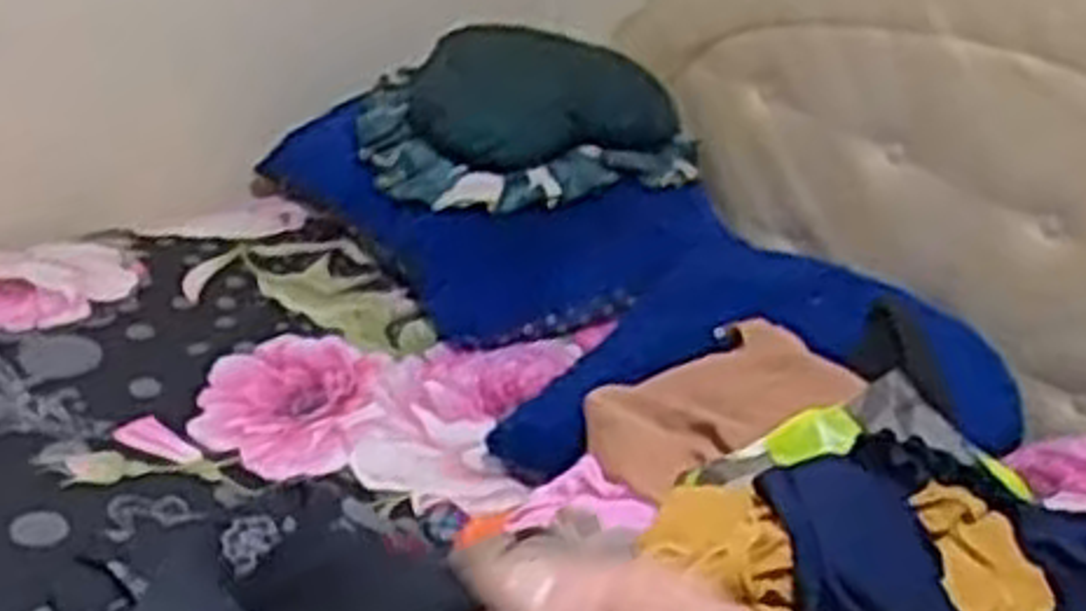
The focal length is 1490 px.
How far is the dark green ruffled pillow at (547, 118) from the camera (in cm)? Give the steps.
Opposite edges: (355, 149), (697, 151)
Actual size ≈ 36.3 cm
Size in pixels = √((697 − 355)² + (151 − 149)²) = 342 px
Depth = focal length × actual size / size in pixels = 1490 × 36.3 / 342 = 158.1 cm
